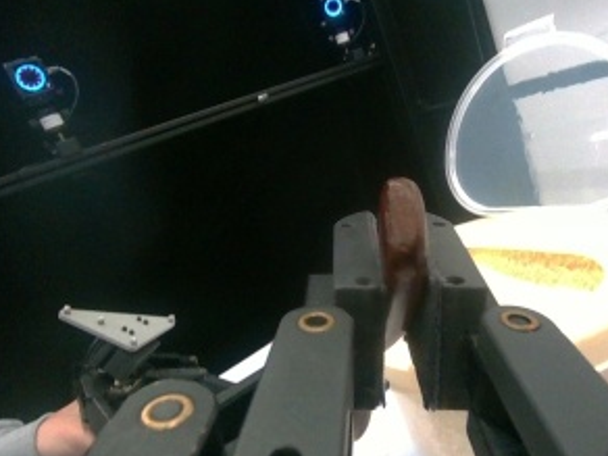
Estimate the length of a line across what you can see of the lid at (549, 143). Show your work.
True size: about 12.2 cm
Edges: (544, 34), (553, 205)
Size in pixels = sqrt((553 - 544)^2 + (205 - 34)^2) = 171 px
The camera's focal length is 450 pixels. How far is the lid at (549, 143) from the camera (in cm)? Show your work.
Depth = focal length * true size / size in pixels = 450 * 12.2 / 171 = 32.1 cm
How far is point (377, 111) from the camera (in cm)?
157.9
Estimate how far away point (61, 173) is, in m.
1.04
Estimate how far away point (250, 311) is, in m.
1.35
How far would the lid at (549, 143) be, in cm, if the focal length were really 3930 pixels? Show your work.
Depth = focal length * true size / size in pixels = 3930 * 12.2 / 171 = 280.4 cm
